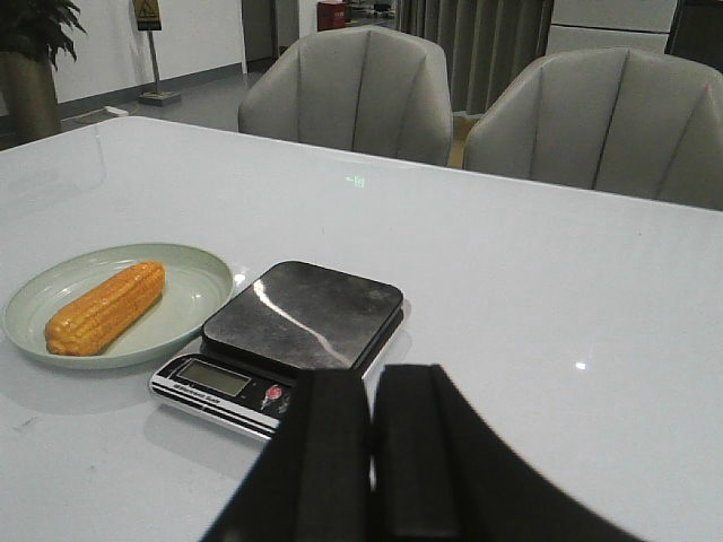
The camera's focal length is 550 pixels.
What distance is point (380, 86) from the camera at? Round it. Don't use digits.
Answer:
One hundred twenty-three centimetres.
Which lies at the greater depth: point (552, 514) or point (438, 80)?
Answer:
Point (438, 80).
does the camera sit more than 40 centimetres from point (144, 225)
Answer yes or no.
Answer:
Yes.
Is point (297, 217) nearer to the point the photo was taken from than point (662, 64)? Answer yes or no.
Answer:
Yes.
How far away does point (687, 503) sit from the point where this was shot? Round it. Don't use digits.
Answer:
Thirty-six centimetres.
